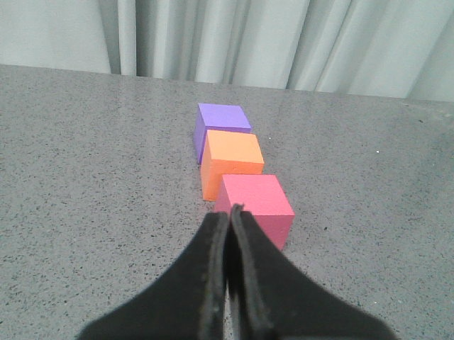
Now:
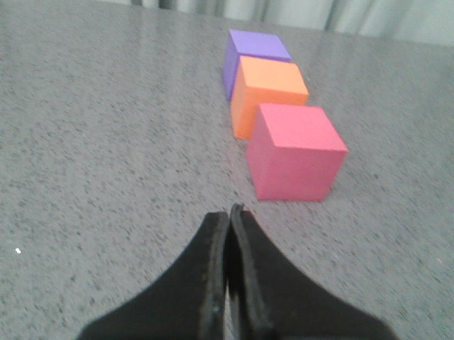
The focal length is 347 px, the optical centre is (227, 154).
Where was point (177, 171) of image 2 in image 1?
[152, 236]
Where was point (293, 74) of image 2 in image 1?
[252, 144]
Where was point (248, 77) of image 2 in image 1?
[213, 150]
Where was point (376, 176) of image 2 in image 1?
[325, 228]
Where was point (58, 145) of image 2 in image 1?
[47, 218]
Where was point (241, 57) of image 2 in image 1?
[208, 131]
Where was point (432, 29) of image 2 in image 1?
[380, 83]
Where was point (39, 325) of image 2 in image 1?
out of view
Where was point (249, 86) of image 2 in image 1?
[214, 159]
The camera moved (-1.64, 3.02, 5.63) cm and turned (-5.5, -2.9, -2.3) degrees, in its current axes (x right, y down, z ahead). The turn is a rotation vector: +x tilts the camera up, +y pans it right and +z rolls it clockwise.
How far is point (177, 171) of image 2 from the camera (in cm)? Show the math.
Same point in image 1: (152, 236)
Lens distortion: small
Without the rotation = (152, 236) rotated by (5.5, 2.9, 2.3) degrees = (169, 198)
Disparity in y = 198 - 171 = 27 px
Pixels from centre = 198 - 154 = 44 px
Depth = (focal length * move down - pixels from centre * move ahead) / disparity = (347 * 3.02 - 44 * 5.63) / 27 = (1047.94 - 247.72) / 27 = 800.22 / 27 = 29.6 cm
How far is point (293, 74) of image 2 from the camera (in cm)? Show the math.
Same point in image 1: (252, 144)
Lens distortion: small
Without the rotation = (252, 144) rotated by (5.5, 2.9, 2.3) degrees = (271, 112)
Disparity in y = 112 - 74 = 38 px
Pixels from centre = 112 - 154 = -42 px
Depth = (focal length * move down - pixels from centre * move ahead) / disparity = (347 * 3.02 - (-42) * 5.63) / 38 = (1047.94 - (-236.46)) / 38 = 1284.4 / 38 = 33.8 cm
